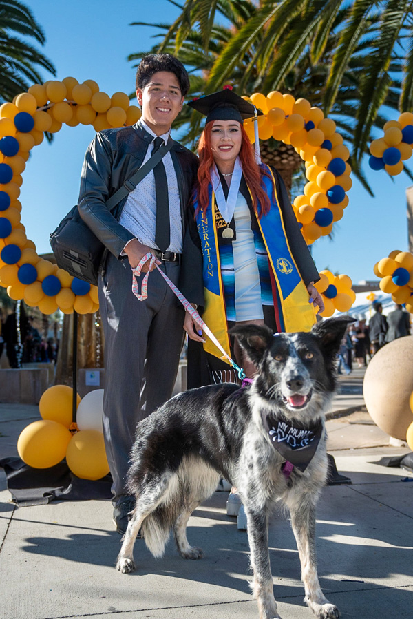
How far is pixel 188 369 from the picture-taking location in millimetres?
3467

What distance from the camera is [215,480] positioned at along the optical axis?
2.81m

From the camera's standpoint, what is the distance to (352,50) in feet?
25.5

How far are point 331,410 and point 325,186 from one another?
329 centimetres

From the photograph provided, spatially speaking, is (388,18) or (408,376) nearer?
(408,376)

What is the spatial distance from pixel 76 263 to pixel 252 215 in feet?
3.77

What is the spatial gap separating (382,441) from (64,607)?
4475mm

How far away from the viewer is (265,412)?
222cm

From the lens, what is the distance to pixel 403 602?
7.41 feet

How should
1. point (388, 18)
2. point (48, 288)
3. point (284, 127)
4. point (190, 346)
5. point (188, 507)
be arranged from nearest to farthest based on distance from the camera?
point (188, 507) < point (190, 346) < point (48, 288) < point (284, 127) < point (388, 18)

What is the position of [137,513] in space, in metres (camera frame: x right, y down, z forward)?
(-0.35, 1.04, 2.62)

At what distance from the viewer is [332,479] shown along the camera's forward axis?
4.06m

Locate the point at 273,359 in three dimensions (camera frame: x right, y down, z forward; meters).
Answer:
(0.28, 0.21, 2.17)

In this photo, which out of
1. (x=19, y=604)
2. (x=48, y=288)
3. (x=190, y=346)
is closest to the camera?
(x=19, y=604)

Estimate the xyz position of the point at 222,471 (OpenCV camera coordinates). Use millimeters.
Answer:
(81, 808, 2568)

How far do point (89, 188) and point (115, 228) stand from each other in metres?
0.38

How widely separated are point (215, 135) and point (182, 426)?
1.84 meters

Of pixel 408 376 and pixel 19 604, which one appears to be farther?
pixel 408 376

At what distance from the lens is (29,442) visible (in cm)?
400

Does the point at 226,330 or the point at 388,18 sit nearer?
the point at 226,330

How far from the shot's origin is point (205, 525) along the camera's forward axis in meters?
3.32

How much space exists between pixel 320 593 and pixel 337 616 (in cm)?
10

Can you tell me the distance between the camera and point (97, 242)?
3201 millimetres
